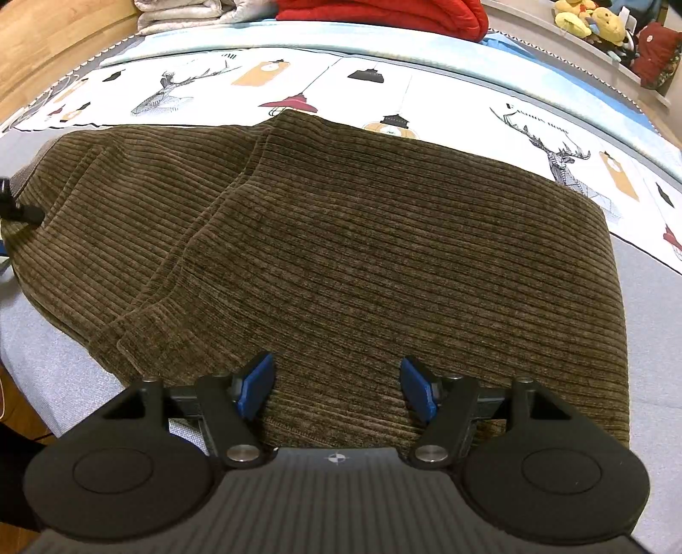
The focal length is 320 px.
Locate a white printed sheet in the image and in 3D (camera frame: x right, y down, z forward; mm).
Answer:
(469, 98), at (206, -297, 411)

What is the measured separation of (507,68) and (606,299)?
25.73 inches

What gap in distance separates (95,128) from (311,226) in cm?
45.8

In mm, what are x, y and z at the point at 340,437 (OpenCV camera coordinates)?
(1, 71, 138)

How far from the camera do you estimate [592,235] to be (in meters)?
0.183

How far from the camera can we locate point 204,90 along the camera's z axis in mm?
395

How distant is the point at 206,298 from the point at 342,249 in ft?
0.289

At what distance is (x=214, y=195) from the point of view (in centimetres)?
23.6

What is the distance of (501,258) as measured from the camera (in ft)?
0.610

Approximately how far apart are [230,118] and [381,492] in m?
0.409

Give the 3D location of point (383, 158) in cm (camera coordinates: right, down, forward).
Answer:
(3.3, -9.5, 22.3)

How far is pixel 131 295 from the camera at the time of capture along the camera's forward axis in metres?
0.189

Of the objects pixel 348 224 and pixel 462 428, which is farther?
pixel 348 224

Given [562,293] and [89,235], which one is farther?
[89,235]

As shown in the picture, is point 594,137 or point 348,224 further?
point 594,137

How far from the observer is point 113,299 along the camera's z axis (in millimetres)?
185

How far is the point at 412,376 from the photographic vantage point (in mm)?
113

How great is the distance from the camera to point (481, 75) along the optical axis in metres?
0.472
